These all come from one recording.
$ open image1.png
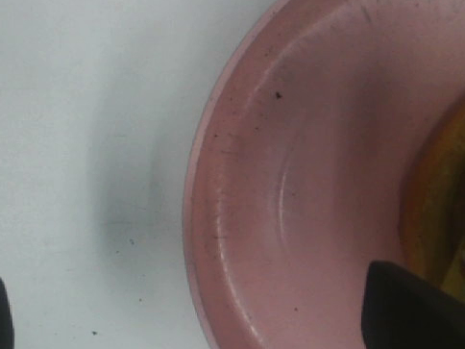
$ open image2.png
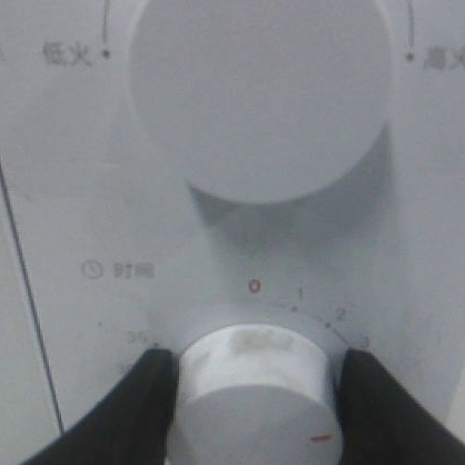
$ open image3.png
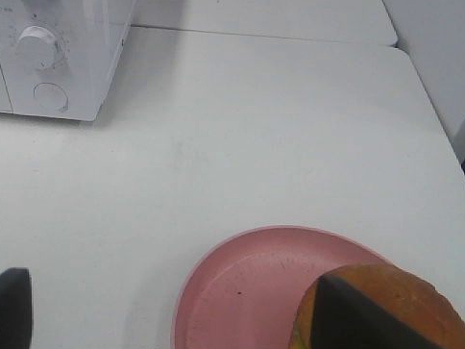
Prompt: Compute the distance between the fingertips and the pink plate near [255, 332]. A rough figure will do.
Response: Approximately 274 mm

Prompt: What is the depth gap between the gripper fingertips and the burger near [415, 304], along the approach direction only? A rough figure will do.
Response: Approximately 139 mm

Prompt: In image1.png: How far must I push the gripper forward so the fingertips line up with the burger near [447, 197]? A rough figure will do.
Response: Approximately 67 mm

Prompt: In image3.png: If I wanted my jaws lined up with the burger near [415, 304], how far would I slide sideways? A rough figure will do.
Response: Right 144 mm

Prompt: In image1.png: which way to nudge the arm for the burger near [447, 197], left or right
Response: Right

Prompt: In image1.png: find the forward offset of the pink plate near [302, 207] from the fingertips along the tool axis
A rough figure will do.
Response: Approximately 72 mm

